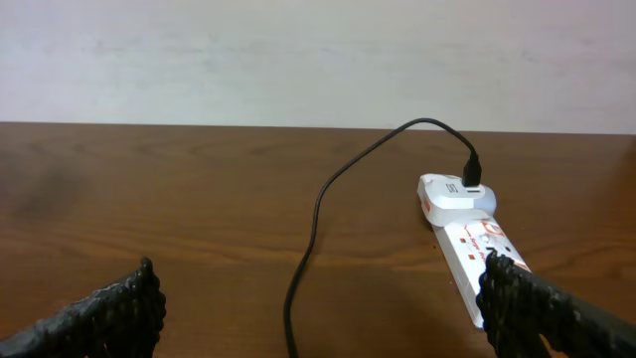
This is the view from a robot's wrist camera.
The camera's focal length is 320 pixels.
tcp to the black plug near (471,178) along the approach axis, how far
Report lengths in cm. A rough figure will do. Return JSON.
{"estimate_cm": 23}
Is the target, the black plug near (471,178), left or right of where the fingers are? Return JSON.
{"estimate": "right"}
